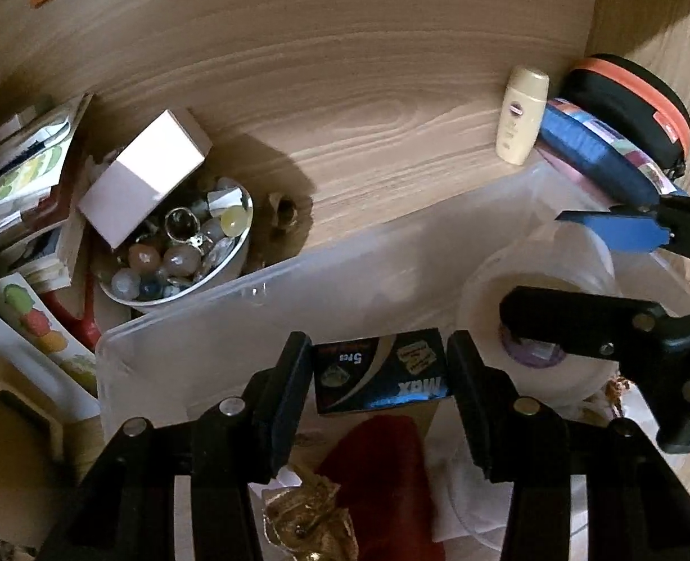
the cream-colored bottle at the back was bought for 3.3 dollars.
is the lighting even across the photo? no, it's fairly dim and uneven, with strong shadows on the wooden surface.
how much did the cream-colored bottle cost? it cost 3.3 dollars.
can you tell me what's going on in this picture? black gripper fingers are on either side of a small dark pack over a clear bin, with a bowl of stones, some books, a cream bottle and a round black case around it on a wooden surface.
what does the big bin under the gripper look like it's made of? it looks like translucent plastic.
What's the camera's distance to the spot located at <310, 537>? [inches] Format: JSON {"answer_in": 3.1}
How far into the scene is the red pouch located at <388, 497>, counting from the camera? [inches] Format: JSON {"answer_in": 3.9}
